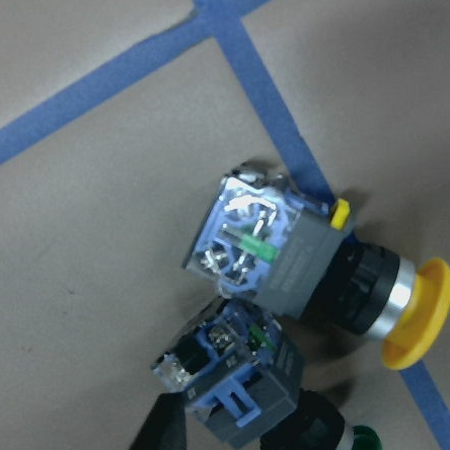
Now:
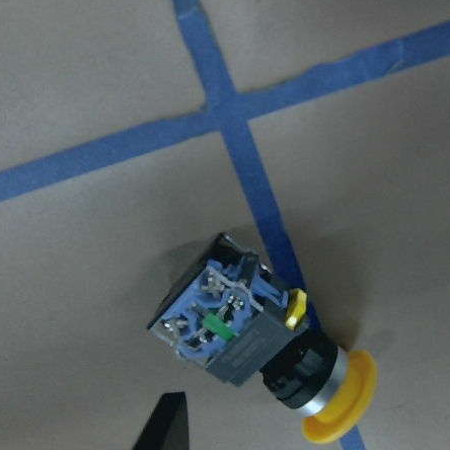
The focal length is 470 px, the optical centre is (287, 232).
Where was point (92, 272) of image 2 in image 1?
[109, 231]
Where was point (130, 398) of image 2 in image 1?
hidden
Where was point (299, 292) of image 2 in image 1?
[338, 199]
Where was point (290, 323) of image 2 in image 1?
[335, 223]
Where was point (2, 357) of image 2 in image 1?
[26, 355]
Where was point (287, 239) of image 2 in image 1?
[317, 151]
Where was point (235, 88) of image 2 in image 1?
out of view
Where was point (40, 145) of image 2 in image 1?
[36, 90]
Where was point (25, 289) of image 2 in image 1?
[41, 265]
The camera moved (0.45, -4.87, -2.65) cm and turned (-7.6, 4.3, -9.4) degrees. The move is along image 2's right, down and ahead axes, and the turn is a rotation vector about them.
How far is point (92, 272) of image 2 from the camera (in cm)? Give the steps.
In image 1: (109, 231)
Lens distortion: small
Without the rotation = (109, 231) rotated by (7.6, -4.3, 9.4) degrees = (73, 134)
Parallax in y = 134 − 272 = -138 px
Pixels from centre = 134 − 232 = -98 px
Depth = (focal length × move down − pixels from centre × move ahead) / parallax = (470 × (-4.87) − (-98) × (-2.65)) / (-138) = (-2288.9 − 259.7) / (-138) = -2548.6 / (-138) = 18.5 cm
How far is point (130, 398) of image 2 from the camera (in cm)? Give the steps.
In image 1: hidden, so can't triangulate
Depth ≈ 21.1 cm
